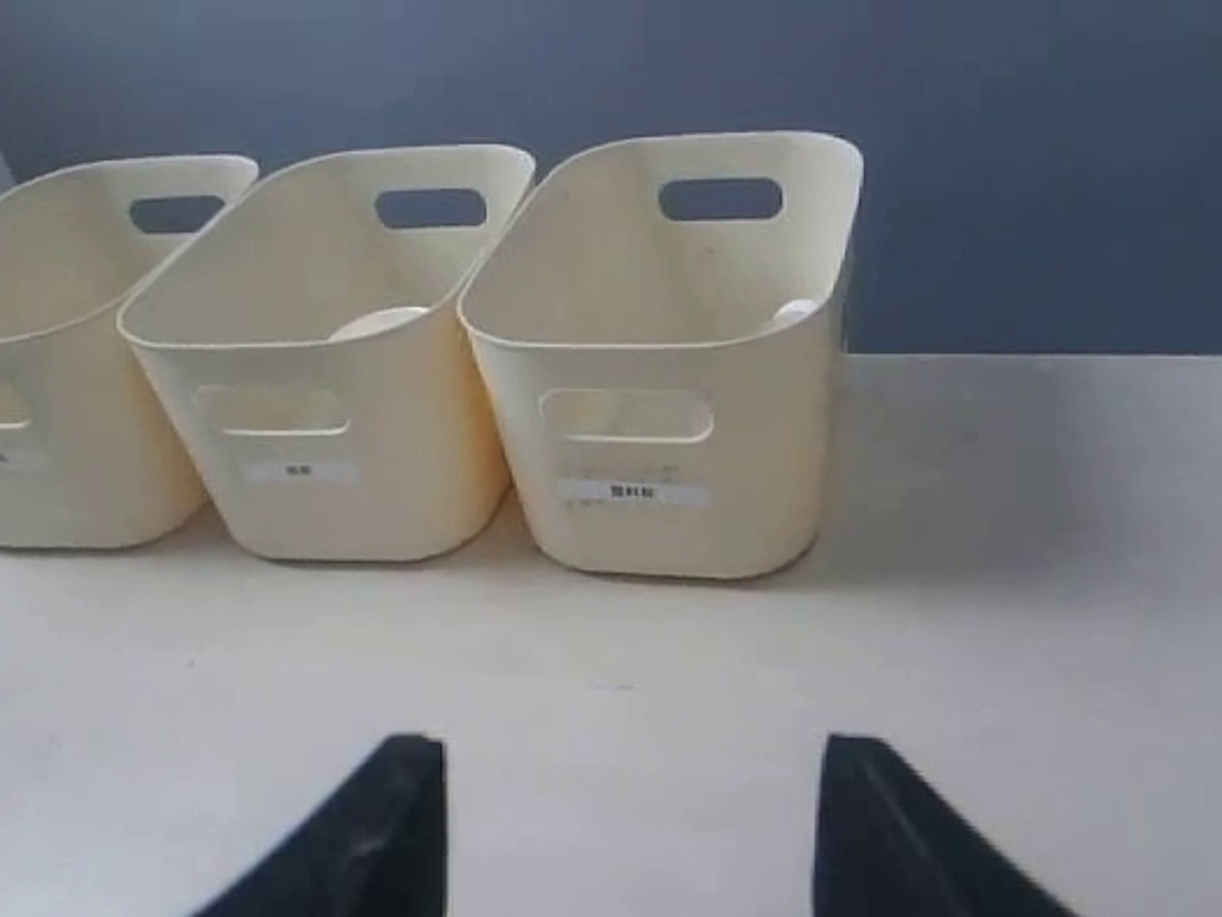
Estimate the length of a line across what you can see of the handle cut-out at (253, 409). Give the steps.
True span ≈ 6.9 cm
Edge pixels: (201, 409), (343, 409)
Span in the image = 343 - 201 = 142 px
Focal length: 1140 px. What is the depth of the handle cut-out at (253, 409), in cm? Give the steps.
Depth = focal length × true span / span in the image = 1140 × 6.9 / 142 = 55.4 cm
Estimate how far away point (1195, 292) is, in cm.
94.3
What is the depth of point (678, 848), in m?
0.449
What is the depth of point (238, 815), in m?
0.492
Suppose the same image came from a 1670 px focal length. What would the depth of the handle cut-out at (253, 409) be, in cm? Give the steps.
Depth = focal length × true span / span in the image = 1670 × 6.9 / 142 = 81.1 cm
